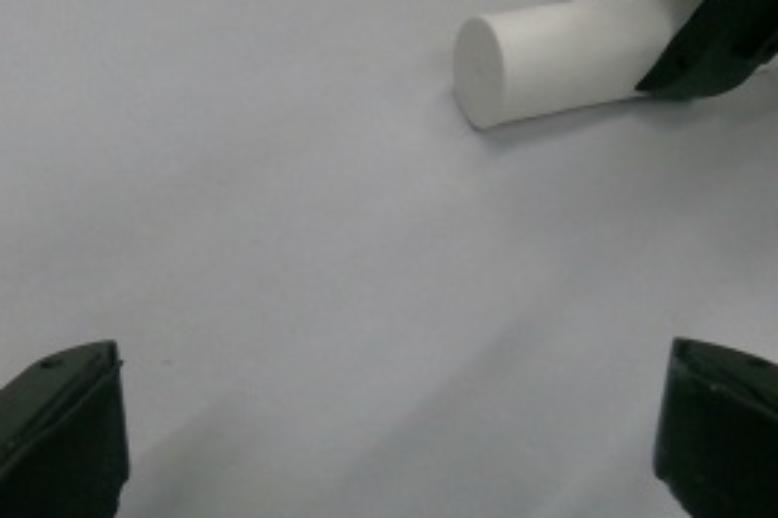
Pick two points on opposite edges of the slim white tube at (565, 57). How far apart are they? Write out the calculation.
Physical size ≈ 5.0 cm
Edge pixels: (456, 76), (669, 40)
Apparent size = √((669 − 456)² + (76 − 40)²) = 216 px
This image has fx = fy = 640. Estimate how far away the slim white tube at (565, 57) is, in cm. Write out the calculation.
Distance = focal length × physical size ÷ apparent size = 640 × 5.0 ÷ 216 = 14.8 cm
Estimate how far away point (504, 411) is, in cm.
12.7
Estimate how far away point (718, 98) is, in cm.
16.8
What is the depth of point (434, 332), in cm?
13.4
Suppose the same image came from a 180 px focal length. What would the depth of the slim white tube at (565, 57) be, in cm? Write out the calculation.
Distance = focal length × physical size ÷ apparent size = 180 × 5.0 ÷ 216 = 4.2 cm
